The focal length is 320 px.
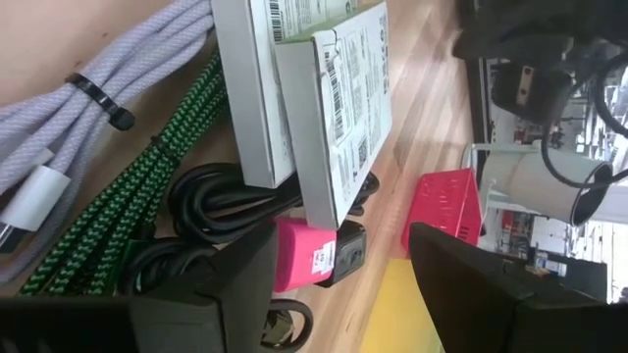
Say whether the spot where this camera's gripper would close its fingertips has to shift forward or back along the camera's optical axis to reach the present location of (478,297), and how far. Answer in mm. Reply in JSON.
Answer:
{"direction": "back", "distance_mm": 40}

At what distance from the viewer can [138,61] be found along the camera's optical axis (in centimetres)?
9.8

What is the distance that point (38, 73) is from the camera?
0.092 meters

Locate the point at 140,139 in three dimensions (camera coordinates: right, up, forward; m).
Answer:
(-0.065, 0.014, 0.118)

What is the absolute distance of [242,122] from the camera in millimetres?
118

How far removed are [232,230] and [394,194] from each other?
0.747 ft

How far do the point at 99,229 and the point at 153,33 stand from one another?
63mm

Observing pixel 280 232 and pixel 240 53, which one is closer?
pixel 240 53

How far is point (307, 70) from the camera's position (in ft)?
0.369

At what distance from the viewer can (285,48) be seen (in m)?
0.111

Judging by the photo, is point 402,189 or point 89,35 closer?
point 89,35

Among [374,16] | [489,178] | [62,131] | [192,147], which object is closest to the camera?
[62,131]

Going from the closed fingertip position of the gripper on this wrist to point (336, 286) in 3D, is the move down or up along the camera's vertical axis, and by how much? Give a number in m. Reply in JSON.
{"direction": "down", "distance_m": 0.067}

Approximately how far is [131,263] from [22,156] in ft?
0.141

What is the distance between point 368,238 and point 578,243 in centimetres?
407.5

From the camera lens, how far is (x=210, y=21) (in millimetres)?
104

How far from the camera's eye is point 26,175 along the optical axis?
83 millimetres

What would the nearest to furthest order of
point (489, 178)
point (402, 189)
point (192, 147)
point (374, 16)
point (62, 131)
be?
point (62, 131) < point (192, 147) < point (374, 16) < point (402, 189) < point (489, 178)

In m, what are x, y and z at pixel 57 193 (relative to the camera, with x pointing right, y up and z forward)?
(-0.072, -0.004, 0.087)

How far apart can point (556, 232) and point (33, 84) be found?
4.315m

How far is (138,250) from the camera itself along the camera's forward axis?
0.105 meters

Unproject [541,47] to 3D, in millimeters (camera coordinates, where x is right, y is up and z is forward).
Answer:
(163, 94, 227)

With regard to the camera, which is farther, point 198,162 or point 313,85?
point 198,162

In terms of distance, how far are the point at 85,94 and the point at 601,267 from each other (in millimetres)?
3627

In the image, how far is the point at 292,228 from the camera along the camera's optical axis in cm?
14.8

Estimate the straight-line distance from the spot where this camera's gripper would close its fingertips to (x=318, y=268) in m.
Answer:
0.061

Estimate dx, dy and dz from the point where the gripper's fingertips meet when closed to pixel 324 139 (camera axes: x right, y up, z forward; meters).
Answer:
(-0.007, 0.034, 0.016)
